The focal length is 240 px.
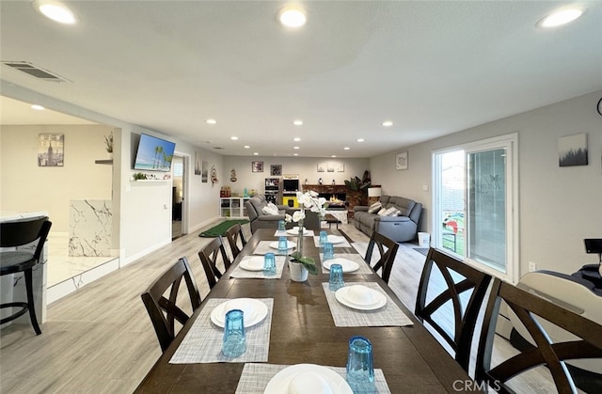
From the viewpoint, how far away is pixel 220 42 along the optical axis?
166 centimetres

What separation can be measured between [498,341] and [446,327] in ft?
1.24

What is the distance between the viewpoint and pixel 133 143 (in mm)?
4145

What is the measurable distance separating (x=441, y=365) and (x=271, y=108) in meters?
3.02

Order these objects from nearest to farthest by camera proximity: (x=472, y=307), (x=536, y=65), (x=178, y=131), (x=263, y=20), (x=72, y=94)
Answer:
(x=472, y=307)
(x=263, y=20)
(x=536, y=65)
(x=72, y=94)
(x=178, y=131)

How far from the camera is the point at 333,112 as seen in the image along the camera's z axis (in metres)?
3.32

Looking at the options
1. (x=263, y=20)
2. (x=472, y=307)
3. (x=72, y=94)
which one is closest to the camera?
(x=472, y=307)

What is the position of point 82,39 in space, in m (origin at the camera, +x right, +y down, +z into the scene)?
(-1.48, -1.06, 1.65)

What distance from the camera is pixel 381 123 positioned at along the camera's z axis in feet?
12.8

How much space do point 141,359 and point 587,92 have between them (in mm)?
4811

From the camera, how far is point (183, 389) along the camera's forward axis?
0.68 m

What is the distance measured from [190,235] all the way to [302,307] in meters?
5.82

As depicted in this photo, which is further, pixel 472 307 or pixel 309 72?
pixel 309 72

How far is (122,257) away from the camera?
388 cm

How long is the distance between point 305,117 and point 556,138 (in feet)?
9.97

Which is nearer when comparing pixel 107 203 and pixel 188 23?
pixel 188 23

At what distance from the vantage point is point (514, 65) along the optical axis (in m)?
1.96

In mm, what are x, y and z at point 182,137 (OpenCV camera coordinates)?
(-2609, -1299, 5371)

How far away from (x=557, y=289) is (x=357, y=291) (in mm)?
1548

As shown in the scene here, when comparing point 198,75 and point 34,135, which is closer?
point 198,75

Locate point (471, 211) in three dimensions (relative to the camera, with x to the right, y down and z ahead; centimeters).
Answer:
(298, 25, 428)

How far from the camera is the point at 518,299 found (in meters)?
0.90

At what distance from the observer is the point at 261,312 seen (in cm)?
106
